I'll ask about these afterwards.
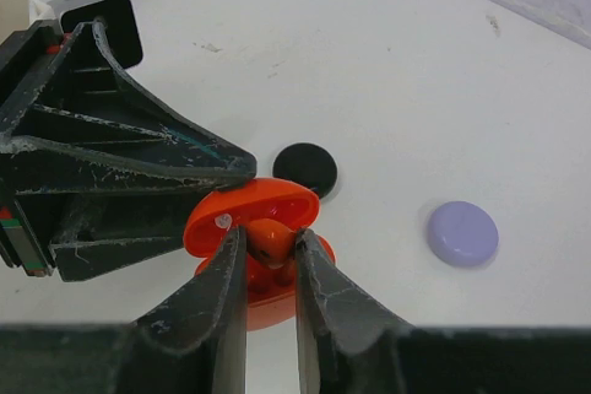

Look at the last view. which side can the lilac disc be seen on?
Right.
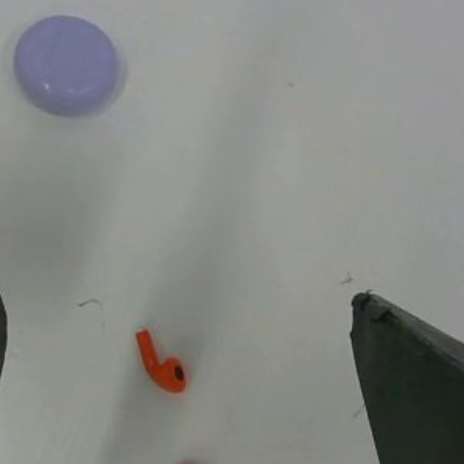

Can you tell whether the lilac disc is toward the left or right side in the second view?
Left.
